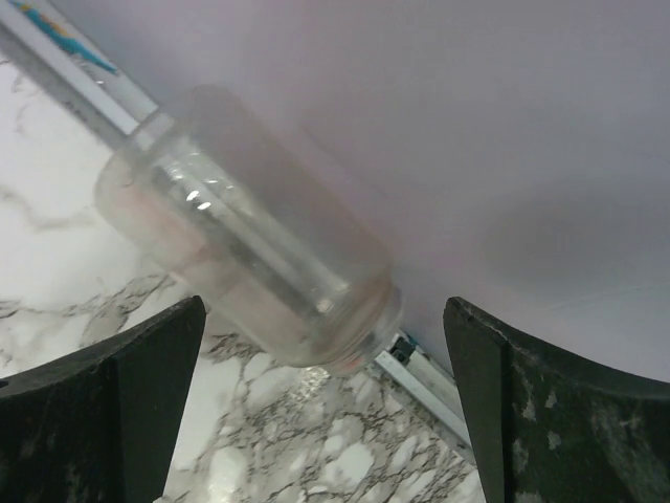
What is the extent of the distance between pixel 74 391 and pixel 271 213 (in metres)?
0.100

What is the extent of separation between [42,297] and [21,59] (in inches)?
4.30

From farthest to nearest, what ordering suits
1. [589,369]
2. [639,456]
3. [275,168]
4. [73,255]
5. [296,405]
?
1. [296,405]
2. [73,255]
3. [275,168]
4. [589,369]
5. [639,456]

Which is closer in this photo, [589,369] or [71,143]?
[589,369]

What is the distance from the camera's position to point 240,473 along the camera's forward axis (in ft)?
0.691

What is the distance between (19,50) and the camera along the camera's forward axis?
0.186 meters

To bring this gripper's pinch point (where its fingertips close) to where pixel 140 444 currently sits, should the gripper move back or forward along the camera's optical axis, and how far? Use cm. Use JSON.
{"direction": "back", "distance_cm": 4.6}

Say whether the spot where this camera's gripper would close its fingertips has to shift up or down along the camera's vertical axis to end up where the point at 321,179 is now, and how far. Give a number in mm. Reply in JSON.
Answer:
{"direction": "up", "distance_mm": 49}

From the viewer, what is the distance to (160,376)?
11.4 centimetres

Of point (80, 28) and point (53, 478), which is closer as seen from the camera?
point (53, 478)

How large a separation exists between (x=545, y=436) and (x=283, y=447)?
17.2 cm

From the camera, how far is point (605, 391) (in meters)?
0.063

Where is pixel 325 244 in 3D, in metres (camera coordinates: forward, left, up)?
(0.168, 0.005, 0.004)

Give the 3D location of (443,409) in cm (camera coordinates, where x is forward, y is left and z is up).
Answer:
(25.6, -6.6, -9.7)

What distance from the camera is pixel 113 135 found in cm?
19.7

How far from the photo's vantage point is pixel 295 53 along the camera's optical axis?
12.2 cm

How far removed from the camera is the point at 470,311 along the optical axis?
0.125 m

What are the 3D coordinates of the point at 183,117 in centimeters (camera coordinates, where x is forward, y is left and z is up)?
(16.2, 6.1, 5.4)

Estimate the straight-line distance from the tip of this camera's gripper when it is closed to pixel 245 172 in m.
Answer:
0.062

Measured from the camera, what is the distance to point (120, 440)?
0.094 metres

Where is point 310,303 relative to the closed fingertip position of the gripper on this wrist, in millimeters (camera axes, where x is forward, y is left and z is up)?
(23, 6, -1)

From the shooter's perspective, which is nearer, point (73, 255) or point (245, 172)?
point (245, 172)

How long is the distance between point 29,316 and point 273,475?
141 millimetres

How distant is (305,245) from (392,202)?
41 mm

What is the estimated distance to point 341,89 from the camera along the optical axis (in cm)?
12.2

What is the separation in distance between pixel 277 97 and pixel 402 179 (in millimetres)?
51

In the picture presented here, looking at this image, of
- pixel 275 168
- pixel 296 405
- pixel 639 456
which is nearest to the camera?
pixel 639 456
